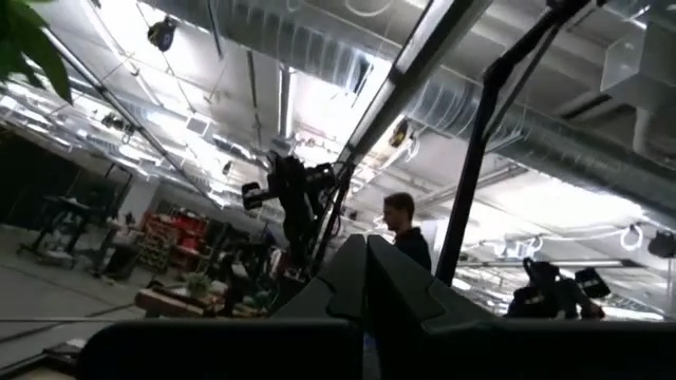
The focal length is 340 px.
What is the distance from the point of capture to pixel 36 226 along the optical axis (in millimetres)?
4770

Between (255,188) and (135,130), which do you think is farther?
(135,130)

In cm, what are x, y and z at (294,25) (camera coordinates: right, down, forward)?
(-33.0, -120.0, 244.8)

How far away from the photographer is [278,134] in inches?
188.93

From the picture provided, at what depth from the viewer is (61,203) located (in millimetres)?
4935

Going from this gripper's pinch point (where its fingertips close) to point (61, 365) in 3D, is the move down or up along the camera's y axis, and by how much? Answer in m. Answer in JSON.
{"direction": "down", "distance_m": 0.313}

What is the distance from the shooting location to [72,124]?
5158mm

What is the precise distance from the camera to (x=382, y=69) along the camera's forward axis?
254.5 cm

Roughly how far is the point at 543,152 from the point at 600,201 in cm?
133.5

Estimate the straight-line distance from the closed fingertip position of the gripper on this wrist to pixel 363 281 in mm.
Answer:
35

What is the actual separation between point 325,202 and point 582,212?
167.27 inches

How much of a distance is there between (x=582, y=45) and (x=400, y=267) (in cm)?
283.8

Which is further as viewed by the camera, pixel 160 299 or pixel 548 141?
pixel 548 141

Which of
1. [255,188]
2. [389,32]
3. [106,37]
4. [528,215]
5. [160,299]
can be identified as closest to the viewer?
[255,188]

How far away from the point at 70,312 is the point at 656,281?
6647 mm

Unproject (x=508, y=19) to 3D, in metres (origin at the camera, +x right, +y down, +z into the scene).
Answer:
(1.088, -1.118, 2.187)

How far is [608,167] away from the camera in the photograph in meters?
2.773

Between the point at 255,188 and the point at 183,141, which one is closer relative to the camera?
the point at 255,188

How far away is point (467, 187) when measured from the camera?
2.787 ft

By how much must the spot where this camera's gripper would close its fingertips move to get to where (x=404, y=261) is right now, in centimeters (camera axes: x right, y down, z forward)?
(0.6, -0.2, -2.5)

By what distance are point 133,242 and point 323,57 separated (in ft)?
14.132

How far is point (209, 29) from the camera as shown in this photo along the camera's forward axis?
271.6 centimetres

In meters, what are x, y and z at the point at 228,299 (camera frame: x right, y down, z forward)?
(-0.613, 0.587, 1.877)

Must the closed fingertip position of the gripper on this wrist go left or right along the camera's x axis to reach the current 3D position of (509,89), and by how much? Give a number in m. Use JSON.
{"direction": "right", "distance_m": 0.464}

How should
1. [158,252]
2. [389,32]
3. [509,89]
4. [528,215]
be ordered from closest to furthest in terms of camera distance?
1. [509,89]
2. [389,32]
3. [528,215]
4. [158,252]

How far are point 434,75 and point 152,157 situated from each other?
4.719 metres

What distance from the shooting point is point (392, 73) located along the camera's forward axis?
1.992m
